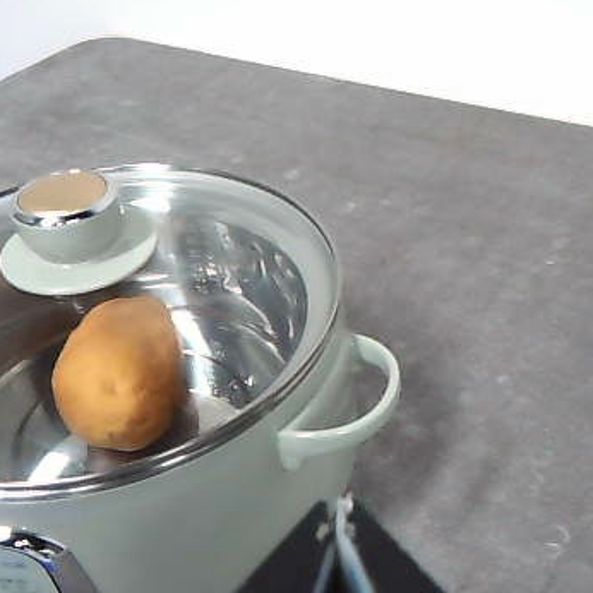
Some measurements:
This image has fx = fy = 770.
**Moving the pot located at column 17, row 528 which way, right or left, would make it more off-centre in the picture?**
Left.

**Is the pot located at column 17, row 528's pixel x-coordinate greater than half the image width?**
No.

**Which border of the image, right or left, is nearer to the potato?**
Left.

